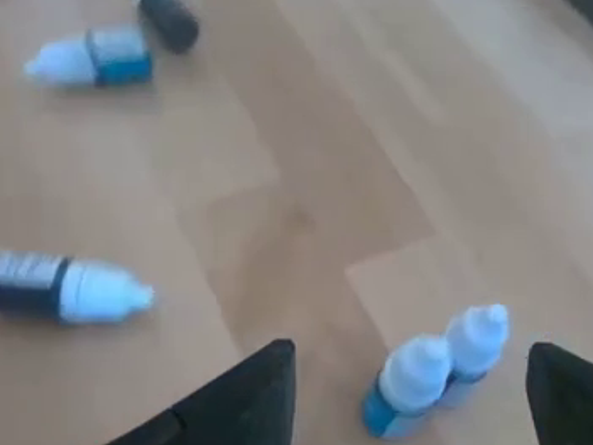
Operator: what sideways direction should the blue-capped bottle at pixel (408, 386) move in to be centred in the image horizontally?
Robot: left
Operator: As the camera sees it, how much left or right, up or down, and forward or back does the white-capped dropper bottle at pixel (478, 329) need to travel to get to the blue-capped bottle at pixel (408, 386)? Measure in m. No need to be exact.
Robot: left by 0.02; down by 0.02; back by 0.01
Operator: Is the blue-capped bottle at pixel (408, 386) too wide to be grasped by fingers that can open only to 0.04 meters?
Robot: no
